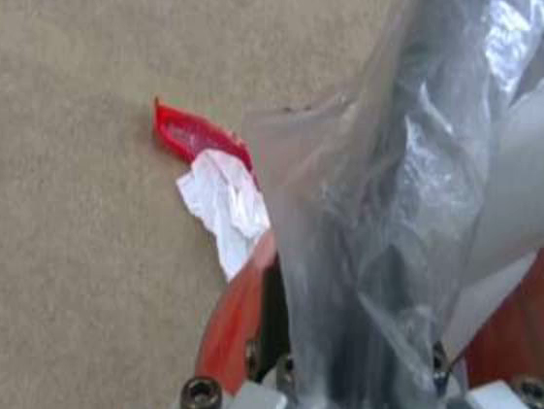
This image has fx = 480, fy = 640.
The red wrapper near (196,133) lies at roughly 51.2 cm from the camera.
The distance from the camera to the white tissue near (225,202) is 50.5 cm.
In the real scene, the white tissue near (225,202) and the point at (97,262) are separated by 14.0 cm, point to point.
